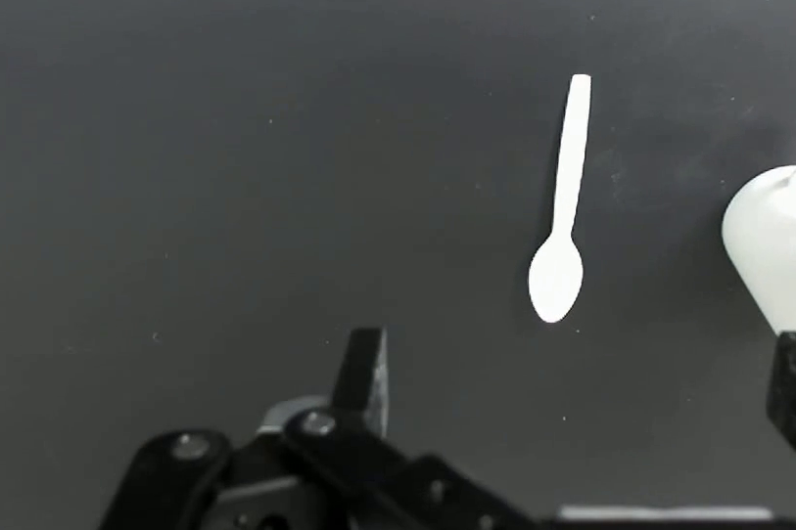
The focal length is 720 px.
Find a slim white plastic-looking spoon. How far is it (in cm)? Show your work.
Pixel: (555, 274)
Opposite edges: (548, 322), (584, 74)
Span in pixels = sqrt((584 - 548)^2 + (322 - 74)^2) = 251 px
Physical span: about 15.0 cm
Depth = focal length * physical span / span in pixels = 720 * 15.0 / 251 = 43.0 cm
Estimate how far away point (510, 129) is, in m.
0.401
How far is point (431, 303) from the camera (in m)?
0.452
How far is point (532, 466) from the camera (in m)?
0.511
